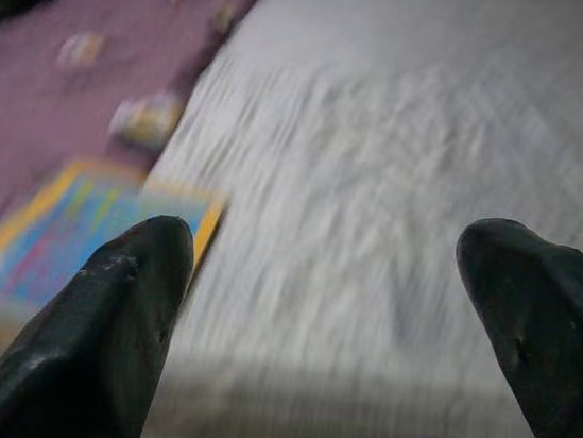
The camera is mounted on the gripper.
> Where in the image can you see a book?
[76, 228]
